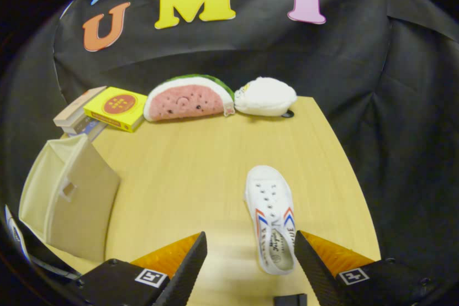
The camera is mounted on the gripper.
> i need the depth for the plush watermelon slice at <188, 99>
It's roughly 48.3 cm from the lens.
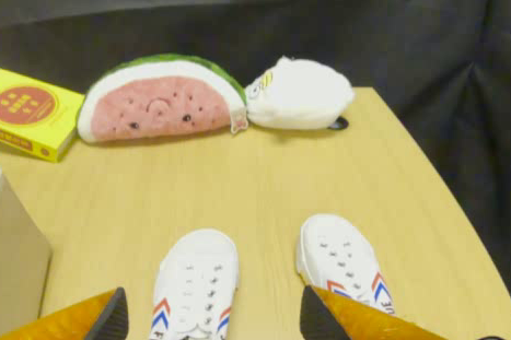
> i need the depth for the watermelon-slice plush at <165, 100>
It's roughly 58.8 cm from the lens.
